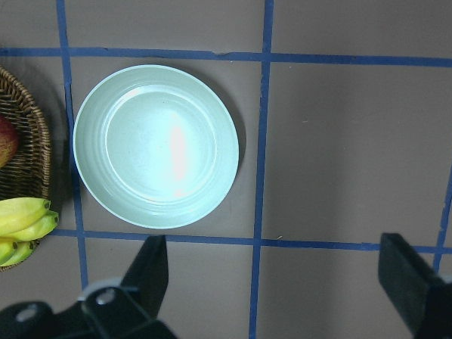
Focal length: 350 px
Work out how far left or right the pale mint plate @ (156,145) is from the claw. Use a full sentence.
Relative to the jaws, the side-to-side position of the pale mint plate @ (156,145) is 128 mm to the left.
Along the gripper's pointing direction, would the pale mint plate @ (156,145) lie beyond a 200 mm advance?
Yes.
